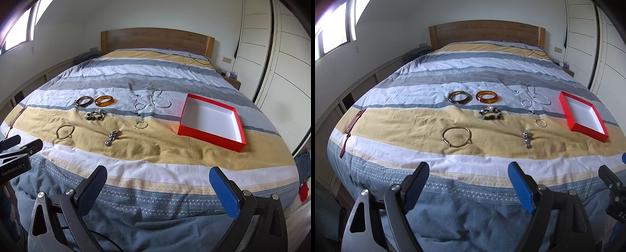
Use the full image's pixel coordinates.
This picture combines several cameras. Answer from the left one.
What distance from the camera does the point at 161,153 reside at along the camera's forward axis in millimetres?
275

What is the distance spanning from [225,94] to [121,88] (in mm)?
571

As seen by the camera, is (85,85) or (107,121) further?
(85,85)

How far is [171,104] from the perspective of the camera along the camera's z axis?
1.428ft

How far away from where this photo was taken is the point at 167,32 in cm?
135.3

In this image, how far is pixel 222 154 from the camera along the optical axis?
0.919 ft

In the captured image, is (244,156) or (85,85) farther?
(85,85)

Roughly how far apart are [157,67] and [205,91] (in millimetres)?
504

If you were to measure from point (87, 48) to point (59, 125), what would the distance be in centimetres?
216.8

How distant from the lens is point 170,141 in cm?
30.1

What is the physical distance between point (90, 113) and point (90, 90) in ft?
0.733

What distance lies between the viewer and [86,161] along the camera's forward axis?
22.8 centimetres

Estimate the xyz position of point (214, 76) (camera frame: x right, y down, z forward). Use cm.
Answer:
(54.0, -53.2, 96.3)

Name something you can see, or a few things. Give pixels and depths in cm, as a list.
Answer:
- striped quilt (155,160): 25.9 cm

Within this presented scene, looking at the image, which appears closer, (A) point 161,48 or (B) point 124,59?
(B) point 124,59

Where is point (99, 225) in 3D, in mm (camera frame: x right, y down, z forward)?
(-102, 162, 141)

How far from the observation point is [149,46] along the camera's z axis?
151.6cm

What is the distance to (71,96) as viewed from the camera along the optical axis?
447 millimetres
